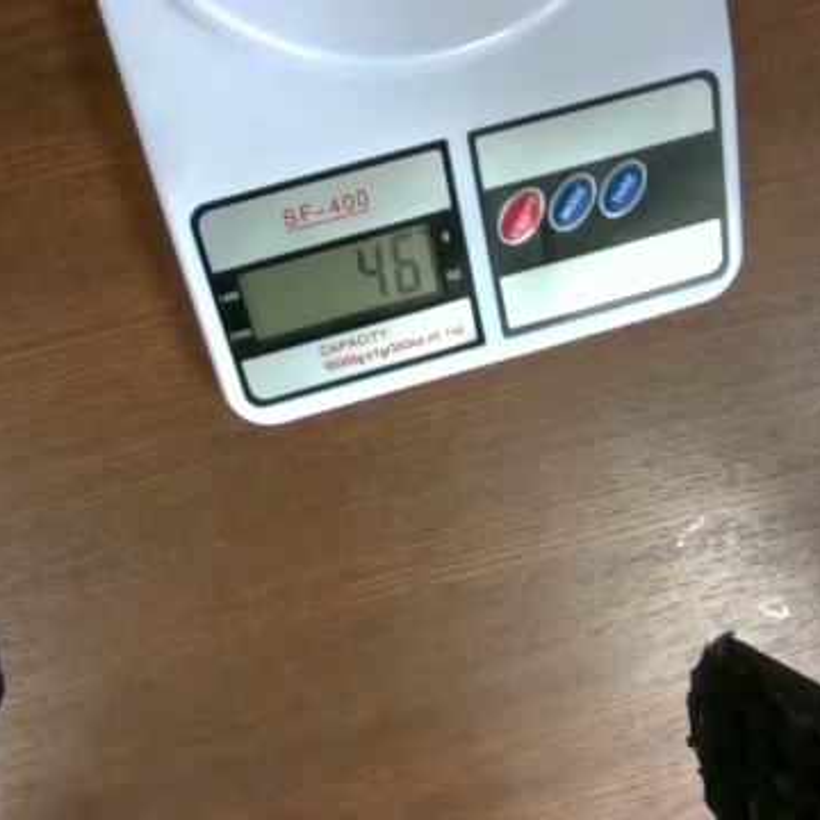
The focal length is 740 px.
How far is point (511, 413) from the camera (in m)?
0.229
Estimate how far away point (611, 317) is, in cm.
21.0
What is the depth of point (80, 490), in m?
0.220
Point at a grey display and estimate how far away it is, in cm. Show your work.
Pixel: (370, 274)
Opposite edges: (248, 307), (433, 257)
Apparent size = √((433 - 248)² + (307 - 257)²) = 192 px
Actual size ≈ 5.1 cm
Distance = focal length · actual size / apparent size = 740 · 5.1 / 192 = 19.7 cm
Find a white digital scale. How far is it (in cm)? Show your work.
Pixel: (445, 162)
Opposite edges: (165, 211), (739, 211)
Apparent size = 739 - 165 = 574 px
Actual size ≈ 15.5 cm
Distance = focal length · actual size / apparent size = 740 · 15.5 / 574 = 20.0 cm
